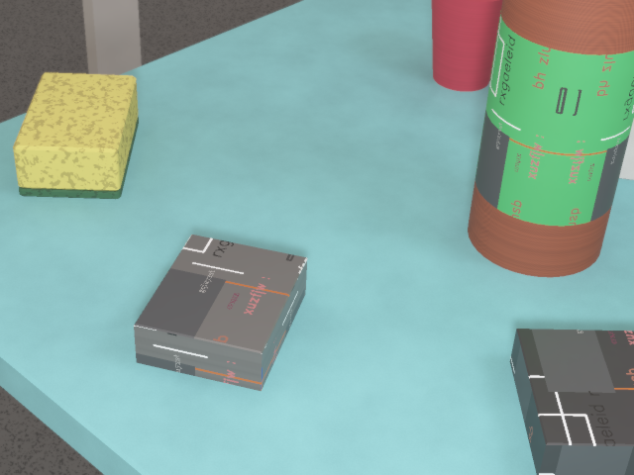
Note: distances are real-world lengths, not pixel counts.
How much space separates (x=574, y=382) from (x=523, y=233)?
127 mm

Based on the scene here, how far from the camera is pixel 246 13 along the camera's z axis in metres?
3.19

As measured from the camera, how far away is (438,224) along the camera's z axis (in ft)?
2.42

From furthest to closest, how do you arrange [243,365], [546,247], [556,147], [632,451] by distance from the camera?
[546,247] > [556,147] > [243,365] > [632,451]

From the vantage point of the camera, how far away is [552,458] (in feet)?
1.80

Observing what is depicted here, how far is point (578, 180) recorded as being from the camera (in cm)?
65.2

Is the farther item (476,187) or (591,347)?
(476,187)

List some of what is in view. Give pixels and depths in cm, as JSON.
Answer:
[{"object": "box", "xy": [222, 312], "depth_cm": 60.8}]

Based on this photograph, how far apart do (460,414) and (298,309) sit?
120 millimetres

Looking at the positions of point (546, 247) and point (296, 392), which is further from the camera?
point (546, 247)

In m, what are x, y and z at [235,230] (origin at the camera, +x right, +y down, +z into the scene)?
(-0.053, -0.005, 0.720)

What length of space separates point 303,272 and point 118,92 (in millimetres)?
223

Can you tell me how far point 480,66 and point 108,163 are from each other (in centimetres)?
31.7

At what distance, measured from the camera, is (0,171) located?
2.505 feet

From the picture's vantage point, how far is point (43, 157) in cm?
72.2

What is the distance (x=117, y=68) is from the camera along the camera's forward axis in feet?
8.56

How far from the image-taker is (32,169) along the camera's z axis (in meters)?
0.73

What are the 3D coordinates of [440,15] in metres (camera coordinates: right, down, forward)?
(0.095, -0.172, 0.854)
